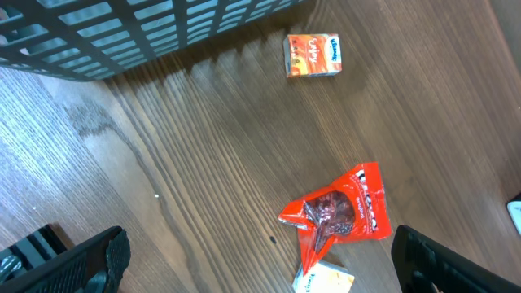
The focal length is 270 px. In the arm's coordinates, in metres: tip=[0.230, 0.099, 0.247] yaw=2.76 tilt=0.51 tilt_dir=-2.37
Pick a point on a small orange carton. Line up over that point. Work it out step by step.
Small orange carton: pixel (312, 50)
Going straight down, the gripper lands at: (216, 172)
Offset right in the image: about 0.123 m
Offset up in the image: about 0.164 m
Image right, in the arm's axes = (cos(yaw), sin(yaw)) = (cos(2.76), sin(2.76)) = (-0.928, 0.372)
Image up, in the arm's axes = (-sin(yaw), cos(yaw)) = (-0.372, -0.928)
Move = offset right * image right + offset up * image up = 0.123 * (-0.928, 0.372) + 0.164 * (-0.372, -0.928) = (-0.175, -0.106) m
Target = tip + move = (0.230, 0.099) + (-0.175, -0.106) = (0.055, -0.007) m
Distance to move = sqrt((-0.175)^2 + (-0.106)^2) = 0.205 m
Lined up before the move (within 0.02 m)? 0.205 >= 0.02, so no
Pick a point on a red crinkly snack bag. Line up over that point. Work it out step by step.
Red crinkly snack bag: pixel (339, 215)
Going straight down, the gripper lands at: (216, 172)
Offset right in the image: about 0.155 m
Offset up in the image: about -0.054 m
Image right, in the arm's axes = (cos(yaw), sin(yaw)) = (cos(2.76), sin(2.76)) = (-0.928, 0.372)
Image up, in the arm's axes = (-sin(yaw), cos(yaw)) = (-0.372, -0.928)
Move = offset right * image right + offset up * image up = 0.155 * (-0.928, 0.372) + (-0.054) * (-0.372, -0.928) = (-0.124, 0.108) m
Target = tip + move = (0.230, 0.099) + (-0.124, 0.108) = (0.106, 0.207) m
Distance to move = sqrt((-0.124)^2 + 0.108^2) = 0.164 m
Lined up before the move (within 0.02 m)? 0.164 >= 0.02, so no
